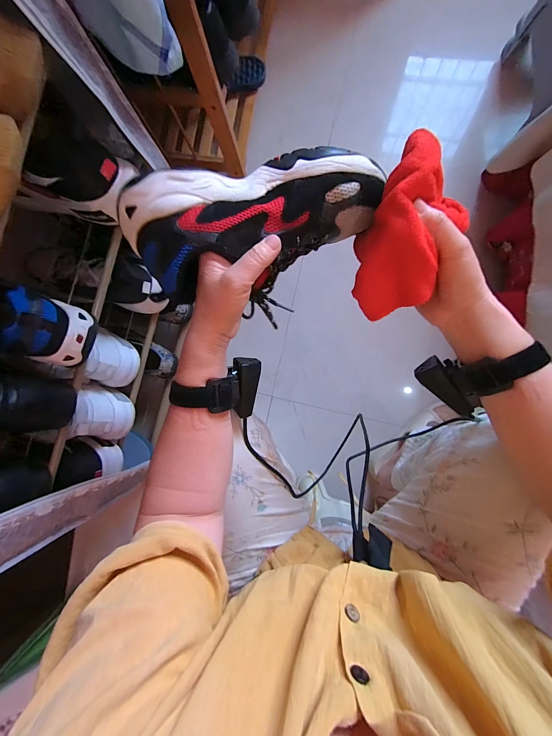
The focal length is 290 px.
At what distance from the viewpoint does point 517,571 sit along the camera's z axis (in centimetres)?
32.2

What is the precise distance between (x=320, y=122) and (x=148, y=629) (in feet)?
3.55

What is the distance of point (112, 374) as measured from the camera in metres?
0.55

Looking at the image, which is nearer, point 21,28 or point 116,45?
point 21,28

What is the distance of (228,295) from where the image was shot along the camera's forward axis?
26.3 cm

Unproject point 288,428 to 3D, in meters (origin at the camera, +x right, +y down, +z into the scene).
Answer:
(0.035, 0.161, 0.778)

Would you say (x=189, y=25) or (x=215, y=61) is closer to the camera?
(x=189, y=25)

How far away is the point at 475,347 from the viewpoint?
0.945ft

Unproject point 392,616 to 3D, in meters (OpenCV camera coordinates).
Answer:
(0.101, 0.217, 0.255)

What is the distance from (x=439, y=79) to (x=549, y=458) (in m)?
0.95

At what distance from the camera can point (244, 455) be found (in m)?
0.38

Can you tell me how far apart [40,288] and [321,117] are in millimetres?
841

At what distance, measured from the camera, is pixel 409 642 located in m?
0.23

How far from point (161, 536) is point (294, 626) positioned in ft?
0.42

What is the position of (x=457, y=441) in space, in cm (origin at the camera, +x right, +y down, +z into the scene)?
(23.2, 9.4, 37.2)

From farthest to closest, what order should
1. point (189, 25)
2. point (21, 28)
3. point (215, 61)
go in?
1. point (215, 61)
2. point (189, 25)
3. point (21, 28)

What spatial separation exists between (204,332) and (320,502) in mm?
515

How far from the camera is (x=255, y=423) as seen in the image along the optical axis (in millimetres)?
410

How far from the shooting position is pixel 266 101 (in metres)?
0.79

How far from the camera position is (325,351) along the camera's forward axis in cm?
77.9

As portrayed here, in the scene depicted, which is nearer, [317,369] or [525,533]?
[525,533]

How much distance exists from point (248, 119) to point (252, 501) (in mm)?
926

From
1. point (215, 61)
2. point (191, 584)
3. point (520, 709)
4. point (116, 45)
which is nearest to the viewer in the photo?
point (520, 709)
